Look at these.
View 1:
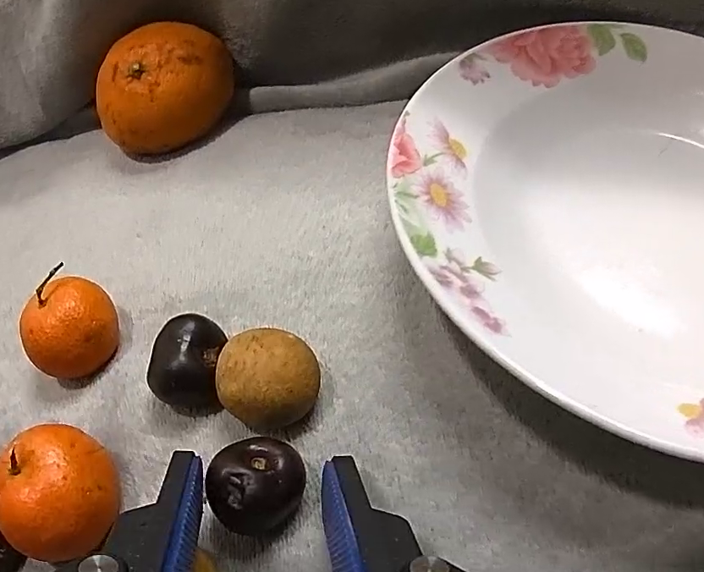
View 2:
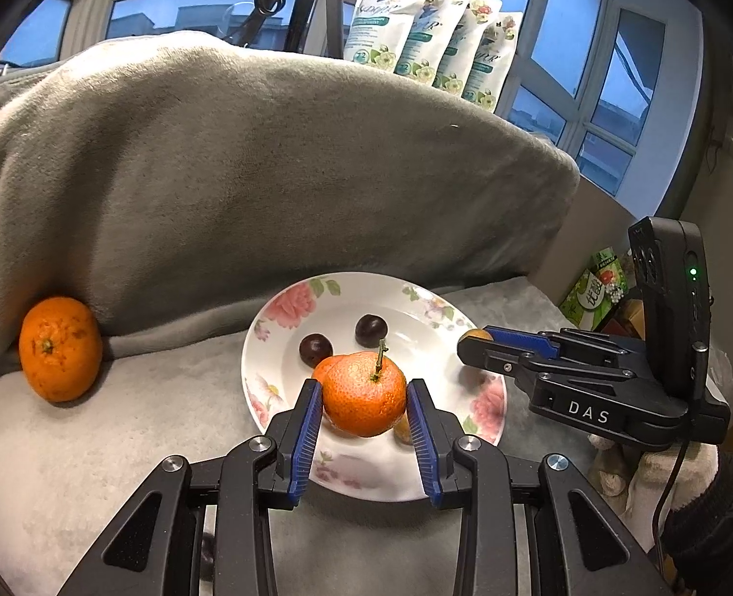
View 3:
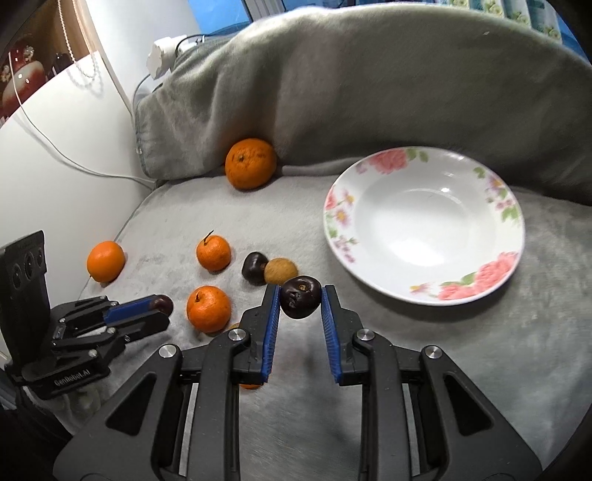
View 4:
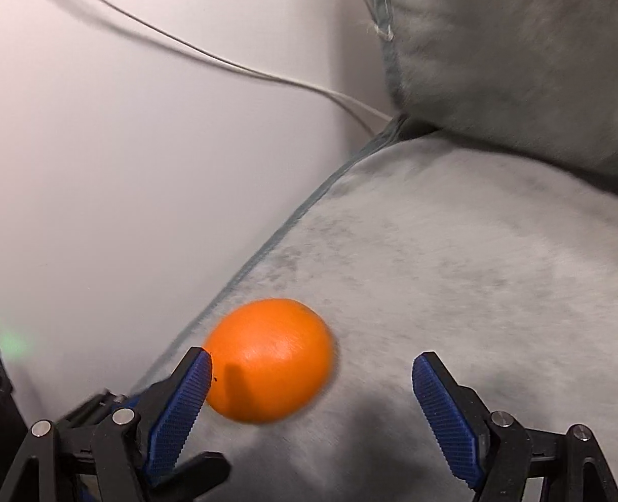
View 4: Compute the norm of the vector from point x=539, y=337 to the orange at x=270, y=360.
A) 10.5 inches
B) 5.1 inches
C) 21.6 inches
B
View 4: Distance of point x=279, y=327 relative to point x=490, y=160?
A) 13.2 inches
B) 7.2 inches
B
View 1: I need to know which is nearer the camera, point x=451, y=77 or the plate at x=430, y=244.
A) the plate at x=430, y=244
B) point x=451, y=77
A
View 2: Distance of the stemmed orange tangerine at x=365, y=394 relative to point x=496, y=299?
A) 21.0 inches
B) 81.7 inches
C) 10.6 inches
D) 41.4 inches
C
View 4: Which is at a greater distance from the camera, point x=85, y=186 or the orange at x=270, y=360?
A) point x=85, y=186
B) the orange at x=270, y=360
A
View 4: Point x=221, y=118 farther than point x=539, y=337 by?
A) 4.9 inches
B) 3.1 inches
B
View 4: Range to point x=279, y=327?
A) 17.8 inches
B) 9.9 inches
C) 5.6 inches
C
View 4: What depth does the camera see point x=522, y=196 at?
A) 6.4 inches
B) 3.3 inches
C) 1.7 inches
A
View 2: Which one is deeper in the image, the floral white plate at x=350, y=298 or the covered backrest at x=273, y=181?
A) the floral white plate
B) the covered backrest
A
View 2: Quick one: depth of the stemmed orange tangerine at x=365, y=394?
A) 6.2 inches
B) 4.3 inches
B
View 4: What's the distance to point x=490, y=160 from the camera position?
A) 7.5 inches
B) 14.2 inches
A
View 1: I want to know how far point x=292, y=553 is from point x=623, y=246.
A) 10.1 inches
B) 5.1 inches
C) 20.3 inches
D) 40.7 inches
B
